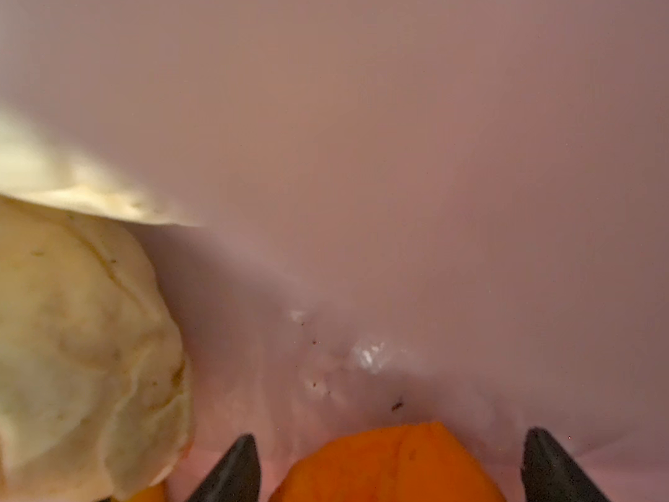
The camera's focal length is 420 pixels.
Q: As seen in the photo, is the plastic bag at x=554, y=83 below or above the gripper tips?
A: above
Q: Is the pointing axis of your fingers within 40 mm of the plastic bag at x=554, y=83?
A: nope
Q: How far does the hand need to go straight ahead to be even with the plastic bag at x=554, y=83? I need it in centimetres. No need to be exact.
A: approximately 4 cm
